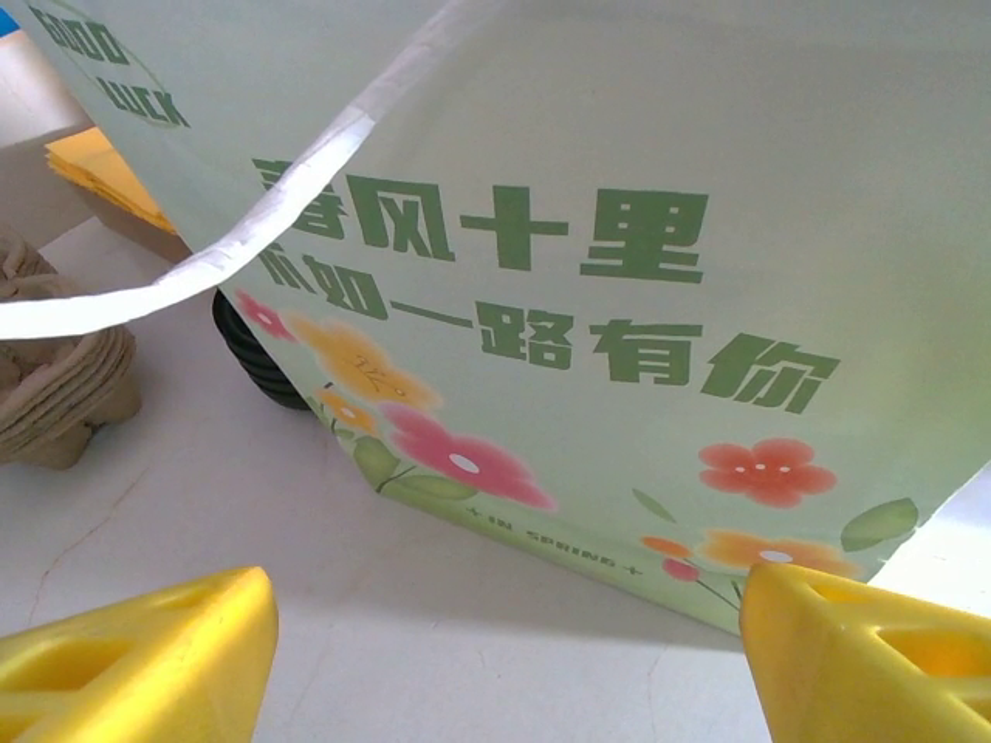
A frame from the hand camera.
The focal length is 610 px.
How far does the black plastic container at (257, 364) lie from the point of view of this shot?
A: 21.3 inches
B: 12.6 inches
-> B
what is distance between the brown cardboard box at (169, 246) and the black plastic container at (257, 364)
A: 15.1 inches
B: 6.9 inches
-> B
